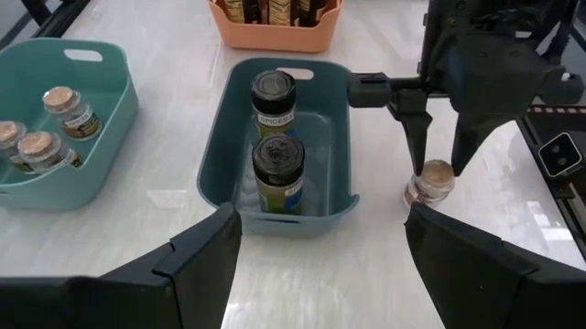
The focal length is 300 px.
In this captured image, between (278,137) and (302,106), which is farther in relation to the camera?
(302,106)

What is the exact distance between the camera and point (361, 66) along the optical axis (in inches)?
18.75

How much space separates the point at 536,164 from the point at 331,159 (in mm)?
268

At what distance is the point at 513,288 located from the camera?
0.059m

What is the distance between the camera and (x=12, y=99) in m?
0.353

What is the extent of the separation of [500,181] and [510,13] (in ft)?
0.752

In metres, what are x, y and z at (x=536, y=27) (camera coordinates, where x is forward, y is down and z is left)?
(0.195, -0.093, -0.160)

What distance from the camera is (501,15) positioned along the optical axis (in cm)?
20.4

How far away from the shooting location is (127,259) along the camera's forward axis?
294 mm

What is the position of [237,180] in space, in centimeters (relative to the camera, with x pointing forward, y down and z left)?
(34.3, 1.5, 6.7)

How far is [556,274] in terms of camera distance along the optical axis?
0.187ft

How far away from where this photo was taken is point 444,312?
83mm

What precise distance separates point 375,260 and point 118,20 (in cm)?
57.7

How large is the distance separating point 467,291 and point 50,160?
37.4 centimetres

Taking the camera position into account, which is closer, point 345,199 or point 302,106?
point 345,199

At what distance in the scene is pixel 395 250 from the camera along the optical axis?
1.017 feet

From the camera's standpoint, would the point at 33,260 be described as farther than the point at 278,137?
Yes

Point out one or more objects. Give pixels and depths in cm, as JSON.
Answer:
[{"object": "dark-blue bin", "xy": [329, 184], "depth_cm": 34.7}]
